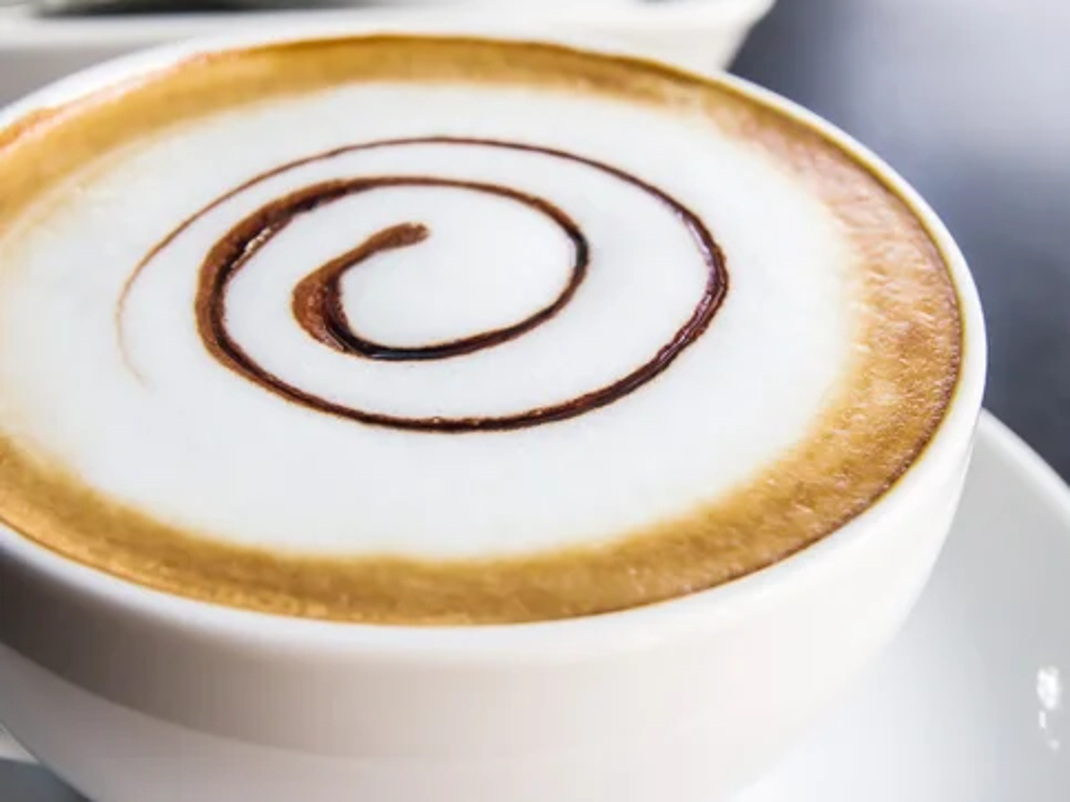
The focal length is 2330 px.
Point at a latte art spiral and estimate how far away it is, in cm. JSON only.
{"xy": [402, 235], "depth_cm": 21.5}
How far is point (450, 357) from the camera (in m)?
0.20
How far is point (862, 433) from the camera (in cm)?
19.8
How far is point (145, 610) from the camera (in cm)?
17.6
